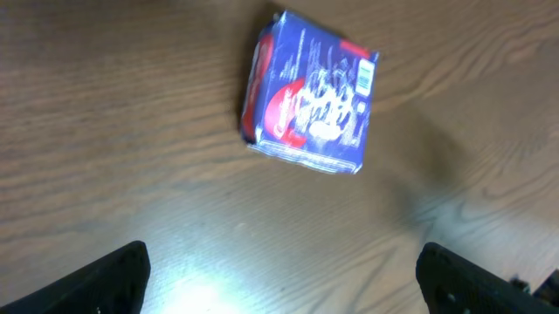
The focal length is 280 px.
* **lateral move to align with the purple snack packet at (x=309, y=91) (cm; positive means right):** +2.5
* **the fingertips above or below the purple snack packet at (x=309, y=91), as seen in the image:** below
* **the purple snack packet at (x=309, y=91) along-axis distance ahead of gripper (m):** 0.184
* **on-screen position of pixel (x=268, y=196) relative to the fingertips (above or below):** above
